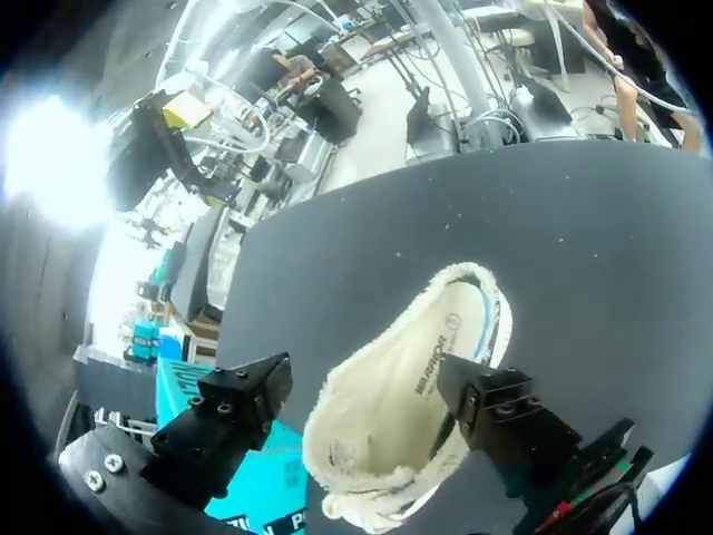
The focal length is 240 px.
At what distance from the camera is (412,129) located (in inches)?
32.93

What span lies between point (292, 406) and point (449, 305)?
25.5 centimetres

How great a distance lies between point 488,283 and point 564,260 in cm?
9.0

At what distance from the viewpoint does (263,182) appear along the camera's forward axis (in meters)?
2.008

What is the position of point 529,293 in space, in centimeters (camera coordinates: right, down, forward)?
(14.0, 1.6, 16.2)

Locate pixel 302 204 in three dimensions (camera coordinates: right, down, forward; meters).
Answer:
(-0.119, -0.137, 0.434)

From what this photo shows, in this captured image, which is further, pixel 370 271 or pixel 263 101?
pixel 263 101

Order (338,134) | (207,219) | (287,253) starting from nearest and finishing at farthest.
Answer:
(287,253)
(207,219)
(338,134)

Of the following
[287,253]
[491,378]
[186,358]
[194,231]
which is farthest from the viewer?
[194,231]

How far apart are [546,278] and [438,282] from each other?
100 mm

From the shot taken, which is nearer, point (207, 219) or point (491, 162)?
point (491, 162)

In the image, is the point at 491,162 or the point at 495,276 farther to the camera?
the point at 491,162

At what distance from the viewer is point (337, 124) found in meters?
1.801

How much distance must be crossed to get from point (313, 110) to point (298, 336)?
205.7 cm

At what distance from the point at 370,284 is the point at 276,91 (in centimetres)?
226.9

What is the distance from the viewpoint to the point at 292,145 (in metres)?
1.698

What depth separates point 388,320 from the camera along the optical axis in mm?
238

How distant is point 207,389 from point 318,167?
2.013m

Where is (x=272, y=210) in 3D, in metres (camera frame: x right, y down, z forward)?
(-0.907, -0.645, 2.156)

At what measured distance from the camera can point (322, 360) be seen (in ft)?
0.896

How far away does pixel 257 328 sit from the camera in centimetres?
38.6

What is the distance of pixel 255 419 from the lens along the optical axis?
0.066 meters

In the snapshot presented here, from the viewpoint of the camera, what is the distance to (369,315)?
0.834ft
